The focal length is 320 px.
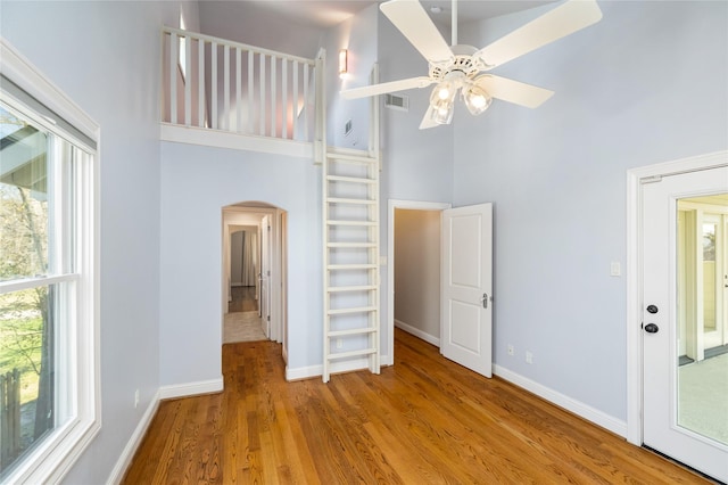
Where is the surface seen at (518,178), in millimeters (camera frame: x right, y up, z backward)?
(1646, 686, -3395)

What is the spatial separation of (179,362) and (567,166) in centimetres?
416

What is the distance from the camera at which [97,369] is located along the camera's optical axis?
1611 mm

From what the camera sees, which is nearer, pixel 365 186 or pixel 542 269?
pixel 542 269

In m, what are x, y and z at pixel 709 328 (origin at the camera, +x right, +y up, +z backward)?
(2.34, -0.58, -2.16)

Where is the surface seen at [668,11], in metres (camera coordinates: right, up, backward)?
(2.14, 1.62, -2.24)

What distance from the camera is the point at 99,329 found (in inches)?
64.7

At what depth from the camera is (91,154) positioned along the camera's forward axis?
1.59 meters

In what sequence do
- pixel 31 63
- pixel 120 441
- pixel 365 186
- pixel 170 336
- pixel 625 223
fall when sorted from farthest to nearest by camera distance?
pixel 365 186 → pixel 170 336 → pixel 625 223 → pixel 120 441 → pixel 31 63

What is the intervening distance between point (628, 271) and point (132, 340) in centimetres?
373

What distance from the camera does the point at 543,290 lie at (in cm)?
316

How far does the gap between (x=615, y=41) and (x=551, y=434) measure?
3179mm

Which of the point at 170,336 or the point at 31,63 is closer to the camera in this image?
the point at 31,63

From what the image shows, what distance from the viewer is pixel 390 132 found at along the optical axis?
3955mm

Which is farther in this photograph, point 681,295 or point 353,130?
point 353,130

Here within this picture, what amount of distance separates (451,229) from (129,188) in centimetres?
338

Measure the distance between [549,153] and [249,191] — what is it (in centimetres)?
304

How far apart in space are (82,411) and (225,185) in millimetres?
2247

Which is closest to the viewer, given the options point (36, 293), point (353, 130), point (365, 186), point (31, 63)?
point (31, 63)

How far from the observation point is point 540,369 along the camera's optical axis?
3.15m

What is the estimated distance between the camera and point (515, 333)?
3.43m

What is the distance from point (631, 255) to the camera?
245cm

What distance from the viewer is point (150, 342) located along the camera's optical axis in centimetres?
276
